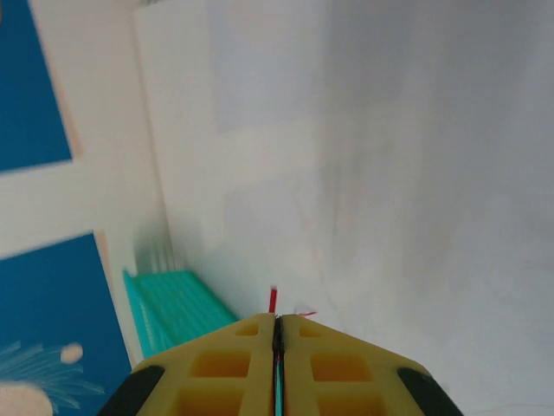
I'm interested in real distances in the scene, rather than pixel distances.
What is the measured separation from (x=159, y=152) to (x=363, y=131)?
0.428 metres

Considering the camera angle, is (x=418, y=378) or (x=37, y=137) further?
(x=37, y=137)

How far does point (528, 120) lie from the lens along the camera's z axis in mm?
155

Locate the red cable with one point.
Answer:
(273, 300)

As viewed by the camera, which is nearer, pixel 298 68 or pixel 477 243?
pixel 477 243

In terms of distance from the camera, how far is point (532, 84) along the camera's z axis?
150 mm

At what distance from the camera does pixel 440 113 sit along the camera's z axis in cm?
18.5

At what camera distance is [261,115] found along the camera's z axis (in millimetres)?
316

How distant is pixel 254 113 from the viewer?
32.5 centimetres

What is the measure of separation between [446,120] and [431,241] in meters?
0.074

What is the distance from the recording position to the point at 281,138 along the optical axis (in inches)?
11.87

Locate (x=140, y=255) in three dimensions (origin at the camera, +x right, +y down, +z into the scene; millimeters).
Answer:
(-253, 88, 637)

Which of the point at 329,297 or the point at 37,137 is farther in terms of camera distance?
the point at 37,137

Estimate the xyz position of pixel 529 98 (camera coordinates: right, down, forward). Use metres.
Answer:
(0.115, -0.050, 0.152)

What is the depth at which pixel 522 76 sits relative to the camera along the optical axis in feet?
0.499

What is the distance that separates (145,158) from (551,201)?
1.827 feet

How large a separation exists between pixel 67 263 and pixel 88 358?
0.695 feet

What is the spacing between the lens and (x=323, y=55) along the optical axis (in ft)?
0.785
